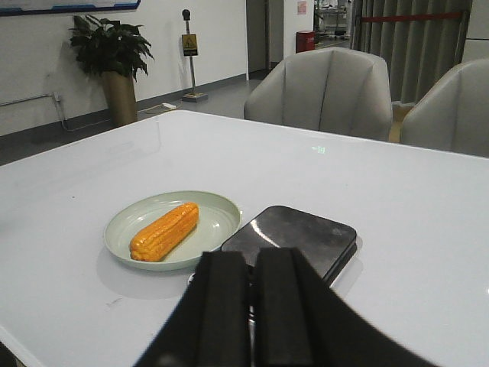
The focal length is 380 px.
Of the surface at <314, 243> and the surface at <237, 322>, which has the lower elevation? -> The surface at <314, 243>.
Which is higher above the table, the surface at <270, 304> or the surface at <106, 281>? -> The surface at <270, 304>.
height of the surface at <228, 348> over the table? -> 25.4 cm.
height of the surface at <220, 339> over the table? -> 25.4 cm.
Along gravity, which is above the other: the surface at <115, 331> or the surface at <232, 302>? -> The surface at <232, 302>.
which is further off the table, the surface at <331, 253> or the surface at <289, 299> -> The surface at <289, 299>.
